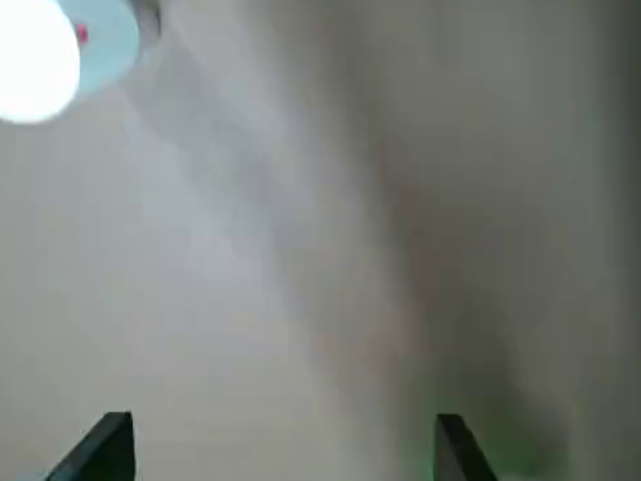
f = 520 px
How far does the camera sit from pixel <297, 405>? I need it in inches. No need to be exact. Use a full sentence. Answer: Along the camera's viewing axis, pixel <297, 405> is 22 inches out.
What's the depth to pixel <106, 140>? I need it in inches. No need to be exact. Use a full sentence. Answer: Relative to the camera, pixel <106, 140> sits at a depth of 16 inches.
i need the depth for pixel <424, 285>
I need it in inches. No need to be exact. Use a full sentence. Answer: Pixel <424, 285> sits 20 inches from the camera.
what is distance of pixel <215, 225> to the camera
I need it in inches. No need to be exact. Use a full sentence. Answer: From where the picture was taken, pixel <215, 225> is about 18 inches away.
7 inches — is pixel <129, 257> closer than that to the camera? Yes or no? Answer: No
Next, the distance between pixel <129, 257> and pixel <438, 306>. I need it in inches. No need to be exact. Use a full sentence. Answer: Between pixel <129, 257> and pixel <438, 306>, the distance is 12 inches.
